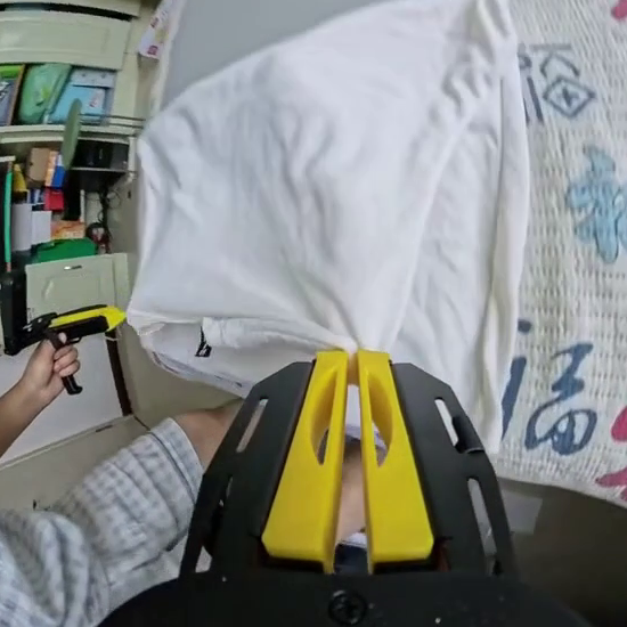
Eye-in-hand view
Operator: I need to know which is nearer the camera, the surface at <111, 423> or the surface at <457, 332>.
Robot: The surface at <457, 332>
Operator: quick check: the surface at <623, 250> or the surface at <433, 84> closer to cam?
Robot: The surface at <623, 250>
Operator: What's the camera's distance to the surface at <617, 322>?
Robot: 14.8 cm
